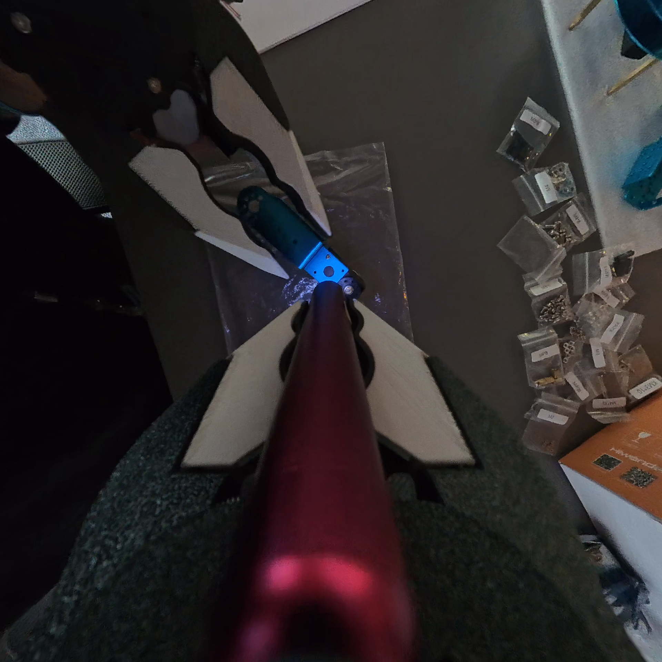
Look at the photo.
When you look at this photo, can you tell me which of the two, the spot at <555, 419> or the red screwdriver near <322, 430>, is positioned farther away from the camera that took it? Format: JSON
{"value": "spot at <555, 419>"}
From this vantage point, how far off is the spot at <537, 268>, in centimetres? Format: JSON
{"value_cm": 27.3}
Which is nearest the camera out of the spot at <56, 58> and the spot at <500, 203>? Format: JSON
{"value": "spot at <56, 58>"}
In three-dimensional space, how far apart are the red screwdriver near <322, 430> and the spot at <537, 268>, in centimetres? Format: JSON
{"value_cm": 31.1}
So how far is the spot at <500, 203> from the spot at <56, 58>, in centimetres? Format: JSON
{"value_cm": 31.8}
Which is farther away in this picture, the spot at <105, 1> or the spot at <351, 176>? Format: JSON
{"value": "spot at <351, 176>"}
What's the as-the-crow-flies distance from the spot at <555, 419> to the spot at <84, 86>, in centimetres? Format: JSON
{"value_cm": 41.6}
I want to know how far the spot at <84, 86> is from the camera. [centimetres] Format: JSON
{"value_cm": 11.8}
